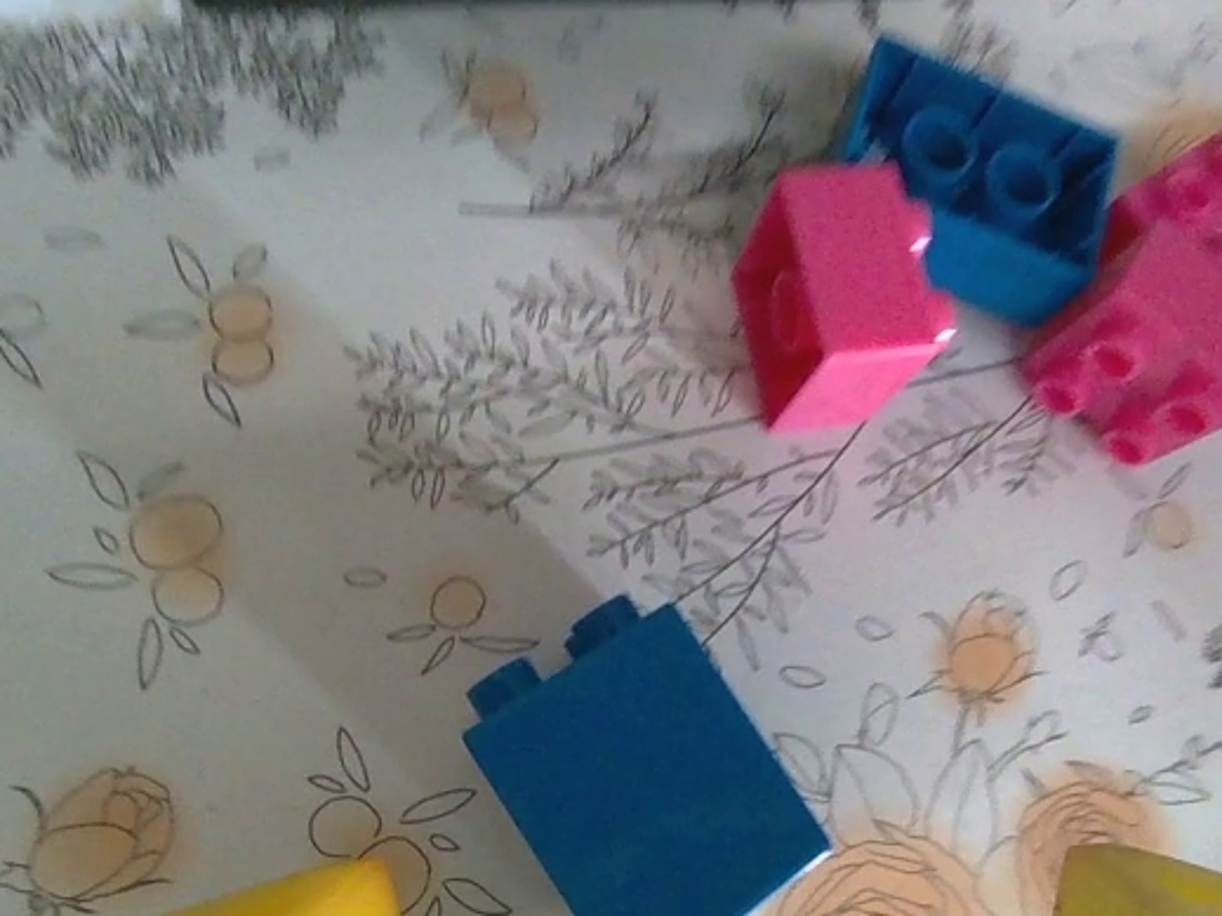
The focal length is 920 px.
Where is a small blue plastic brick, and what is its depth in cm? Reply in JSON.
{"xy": [1013, 175], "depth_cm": 16.0}
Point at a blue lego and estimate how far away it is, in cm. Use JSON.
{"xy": [641, 785], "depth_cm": 11.4}
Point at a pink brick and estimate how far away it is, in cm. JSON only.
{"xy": [846, 316], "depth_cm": 13.4}
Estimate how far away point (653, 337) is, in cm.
16.1
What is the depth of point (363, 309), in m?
0.152
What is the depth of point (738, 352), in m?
0.164
